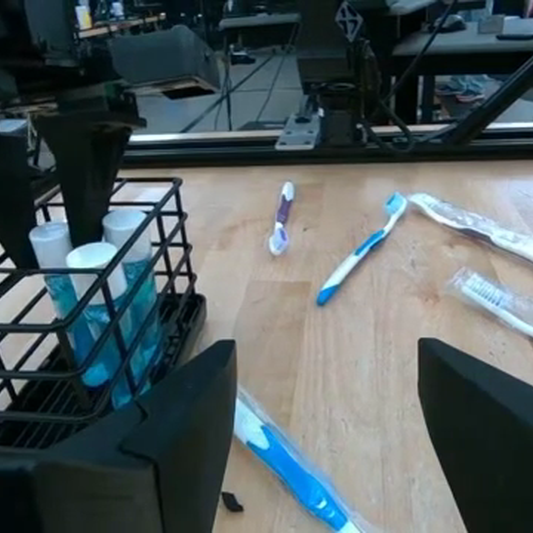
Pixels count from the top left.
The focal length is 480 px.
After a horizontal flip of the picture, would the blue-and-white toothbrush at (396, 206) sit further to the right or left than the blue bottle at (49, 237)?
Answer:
Left.
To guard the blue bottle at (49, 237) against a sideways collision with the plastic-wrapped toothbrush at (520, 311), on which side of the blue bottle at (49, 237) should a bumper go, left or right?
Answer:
Right.
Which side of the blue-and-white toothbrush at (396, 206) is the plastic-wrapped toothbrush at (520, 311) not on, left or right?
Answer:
Left.
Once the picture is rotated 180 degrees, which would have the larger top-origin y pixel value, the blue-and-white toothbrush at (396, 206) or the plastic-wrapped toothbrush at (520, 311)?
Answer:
The blue-and-white toothbrush.
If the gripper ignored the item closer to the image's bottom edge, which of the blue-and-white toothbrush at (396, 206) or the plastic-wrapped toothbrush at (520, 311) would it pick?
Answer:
The blue-and-white toothbrush.
